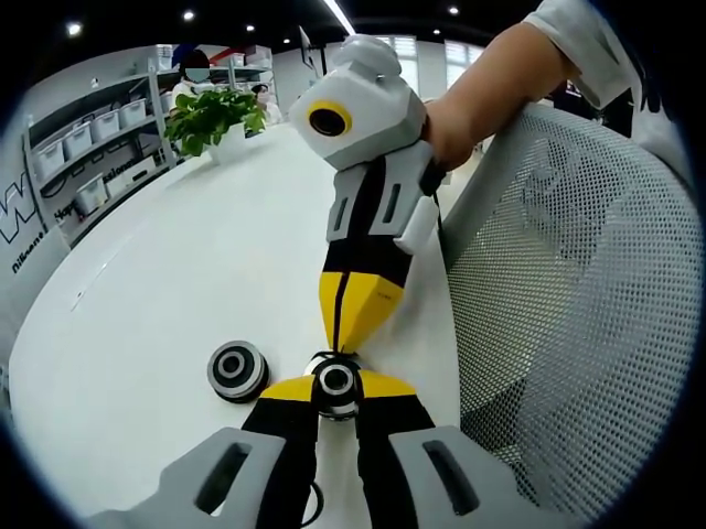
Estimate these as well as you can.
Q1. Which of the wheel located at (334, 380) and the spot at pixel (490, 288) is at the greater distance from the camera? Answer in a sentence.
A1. Seen from the camera, of the wheel located at (334, 380) and the spot at pixel (490, 288) the further one is the spot at pixel (490, 288).

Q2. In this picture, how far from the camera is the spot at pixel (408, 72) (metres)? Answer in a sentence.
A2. Along the camera's viewing axis, the spot at pixel (408, 72) is 3.575 m out.

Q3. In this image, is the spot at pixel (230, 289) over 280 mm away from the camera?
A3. no

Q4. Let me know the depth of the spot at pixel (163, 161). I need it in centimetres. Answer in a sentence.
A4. The spot at pixel (163, 161) lies at roughly 182.0 cm from the camera.

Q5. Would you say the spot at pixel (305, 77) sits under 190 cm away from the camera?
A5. no

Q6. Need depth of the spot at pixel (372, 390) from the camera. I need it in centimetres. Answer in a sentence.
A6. Measured from the camera, the spot at pixel (372, 390) is 8.9 cm away.

